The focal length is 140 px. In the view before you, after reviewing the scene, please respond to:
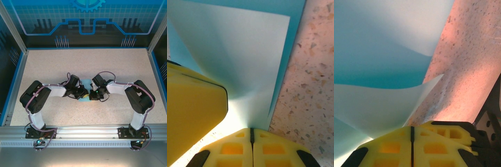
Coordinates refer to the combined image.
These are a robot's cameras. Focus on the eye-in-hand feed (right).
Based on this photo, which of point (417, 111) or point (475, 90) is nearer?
point (417, 111)

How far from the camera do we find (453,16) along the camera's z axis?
10.3 cm

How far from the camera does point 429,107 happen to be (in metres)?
0.146

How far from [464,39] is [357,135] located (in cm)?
12.5

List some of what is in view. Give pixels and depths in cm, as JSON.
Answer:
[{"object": "desk", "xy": [466, 69], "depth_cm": 18.8}]

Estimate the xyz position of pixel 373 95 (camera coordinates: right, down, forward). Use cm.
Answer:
(-2.5, 0.6, 7.4)

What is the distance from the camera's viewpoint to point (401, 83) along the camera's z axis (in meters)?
0.091

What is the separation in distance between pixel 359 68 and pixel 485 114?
0.128 m

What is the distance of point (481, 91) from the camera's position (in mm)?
366

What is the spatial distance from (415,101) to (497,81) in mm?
540

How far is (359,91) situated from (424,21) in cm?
5.4

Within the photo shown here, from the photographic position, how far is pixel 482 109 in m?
0.601

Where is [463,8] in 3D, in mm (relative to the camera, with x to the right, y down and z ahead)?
(36, -59, 108)

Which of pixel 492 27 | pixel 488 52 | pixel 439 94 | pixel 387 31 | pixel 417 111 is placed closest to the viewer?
pixel 387 31

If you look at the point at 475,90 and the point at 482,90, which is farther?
the point at 482,90

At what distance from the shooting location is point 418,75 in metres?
0.102

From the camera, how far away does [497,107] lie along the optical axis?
22.33 inches

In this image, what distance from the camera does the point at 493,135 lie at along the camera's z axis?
118 millimetres
